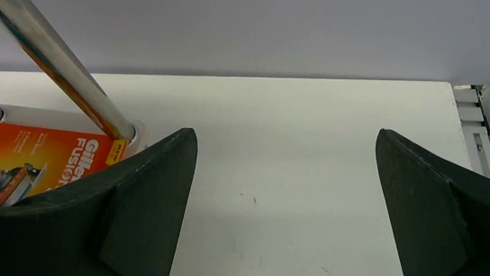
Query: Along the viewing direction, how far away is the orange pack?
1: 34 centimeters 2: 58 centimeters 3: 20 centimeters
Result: 1
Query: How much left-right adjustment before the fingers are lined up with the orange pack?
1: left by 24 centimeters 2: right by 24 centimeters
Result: 1
